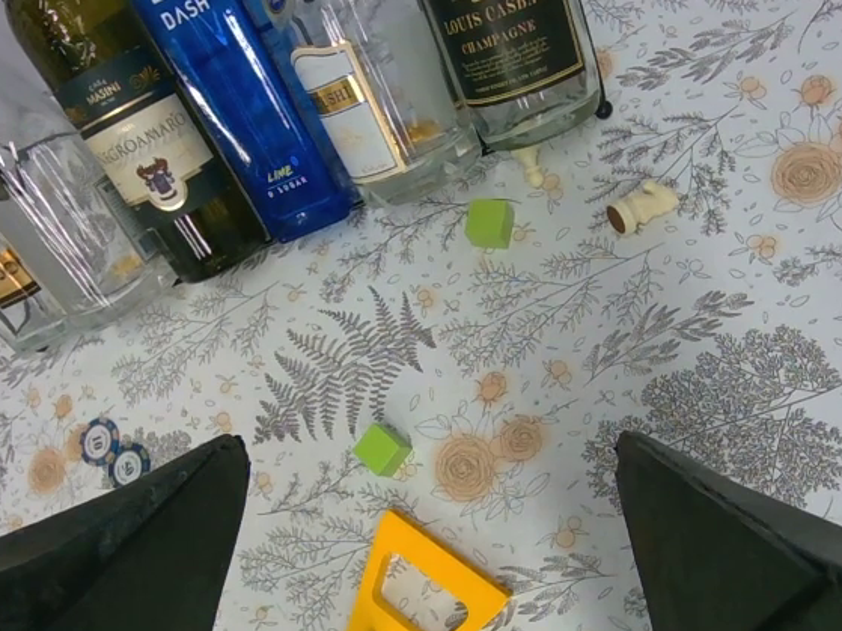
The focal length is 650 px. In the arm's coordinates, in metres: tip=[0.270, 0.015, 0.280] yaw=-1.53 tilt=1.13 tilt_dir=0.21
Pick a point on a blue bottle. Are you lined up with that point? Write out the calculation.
Blue bottle: pixel (204, 33)
Spot straight below the gripper: (581, 491)
Gap right in the picture ≈ -0.188 m
Gap up in the picture ≈ 0.265 m
Picture right, in the arm's axes = (cos(yaw), sin(yaw)) = (cos(-1.53), sin(-1.53)) = (0.041, -0.999)
Picture up, in the arm's axes = (-sin(yaw), cos(yaw)) = (0.999, 0.041)
Move = gap right × picture right + gap up × picture up = -0.188 × (0.041, -0.999) + 0.265 × (0.999, 0.041) = (0.257, 0.199) m
New position = tip + move = (0.270, 0.015) + (0.257, 0.199) = (0.527, 0.214) m
Length of the move = √(0.257² + 0.199²) = 0.325 m
Lined up (within 0.02 m)? 0.325 ≥ 0.02, so no
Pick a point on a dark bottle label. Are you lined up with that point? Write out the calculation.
Dark bottle label: pixel (514, 51)
Spot straight below the gripper: (581, 491)
Gap right in the picture ≈ -0.014 m
Gap up in the picture ≈ 0.247 m
Picture right, in the arm's axes = (cos(yaw), sin(yaw)) = (cos(-1.53), sin(-1.53)) = (0.041, -0.999)
Picture up, in the arm's axes = (-sin(yaw), cos(yaw)) = (0.999, 0.041)
Move = gap right × picture right + gap up × picture up = -0.014 × (0.041, -0.999) + 0.247 × (0.999, 0.041) = (0.246, 0.024) m
New position = tip + move = (0.270, 0.015) + (0.246, 0.024) = (0.516, 0.039) m
Length of the move = √(0.246² + 0.024²) = 0.247 m
Lined up (within 0.02 m)? 0.247 ≥ 0.02, so no
